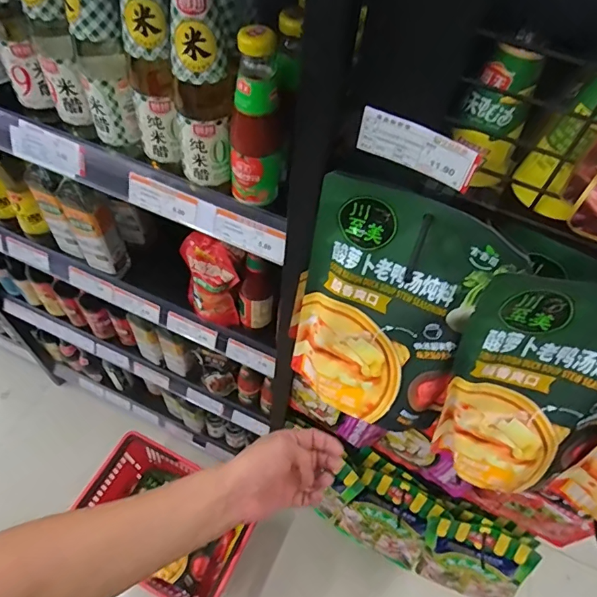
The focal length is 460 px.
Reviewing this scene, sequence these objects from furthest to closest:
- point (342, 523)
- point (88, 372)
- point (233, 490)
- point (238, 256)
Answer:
point (88, 372) → point (342, 523) → point (238, 256) → point (233, 490)

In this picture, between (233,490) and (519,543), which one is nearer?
(233,490)

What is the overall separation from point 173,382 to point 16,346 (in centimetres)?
66.6

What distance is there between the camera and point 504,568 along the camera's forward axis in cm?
82.3

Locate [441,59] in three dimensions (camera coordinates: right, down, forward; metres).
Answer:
(0.096, -0.161, 0.312)

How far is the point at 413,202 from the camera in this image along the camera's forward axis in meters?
0.390

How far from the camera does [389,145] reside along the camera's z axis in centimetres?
36.7

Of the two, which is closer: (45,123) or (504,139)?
(504,139)

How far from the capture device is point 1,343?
140.6cm

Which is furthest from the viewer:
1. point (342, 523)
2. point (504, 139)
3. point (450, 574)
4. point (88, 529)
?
point (342, 523)

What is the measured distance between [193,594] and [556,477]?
0.950m

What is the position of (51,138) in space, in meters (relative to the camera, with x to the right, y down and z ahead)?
(-0.294, -0.191, 0.551)

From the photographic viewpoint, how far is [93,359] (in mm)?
1256

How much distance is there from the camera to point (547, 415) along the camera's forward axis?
1.388 feet

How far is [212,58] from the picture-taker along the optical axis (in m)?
0.411

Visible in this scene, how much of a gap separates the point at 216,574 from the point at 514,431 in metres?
0.969

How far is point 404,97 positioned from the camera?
0.341 meters

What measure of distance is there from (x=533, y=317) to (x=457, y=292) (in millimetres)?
65

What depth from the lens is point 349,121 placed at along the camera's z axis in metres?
0.361

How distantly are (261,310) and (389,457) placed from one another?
0.342 meters

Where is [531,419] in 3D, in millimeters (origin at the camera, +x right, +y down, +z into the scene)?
(217, 113, 431)

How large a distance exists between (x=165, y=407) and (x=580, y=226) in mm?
1262
